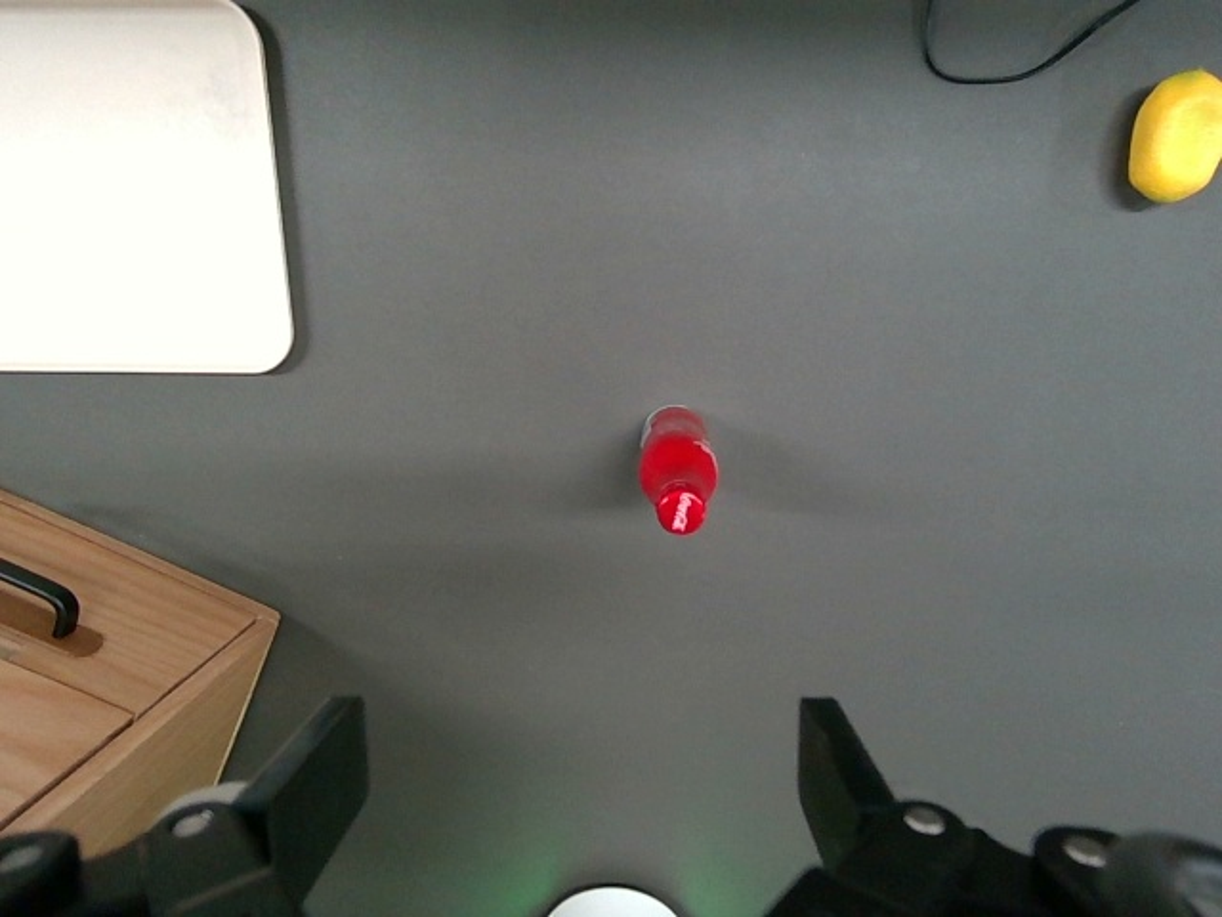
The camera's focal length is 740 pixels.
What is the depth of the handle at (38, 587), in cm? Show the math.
Actual size ~ 6.1 cm
Edges: (15, 563), (75, 628)
Size in pixels = sqrt((75 - 15)**2 + (628 - 563)**2) = 88 px
Depth = focal length * actual size / size in pixels = 740 * 6.1 / 88 = 51.3 cm
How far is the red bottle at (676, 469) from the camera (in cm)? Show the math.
Actual size ~ 4.9 cm
Edges: (640, 469), (716, 469)
Size in pixels = 716 - 640 = 76 px
Depth = focal length * actual size / size in pixels = 740 * 4.9 / 76 = 47.7 cm
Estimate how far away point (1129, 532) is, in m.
0.607
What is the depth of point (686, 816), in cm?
69.4
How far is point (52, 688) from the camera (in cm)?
47.6
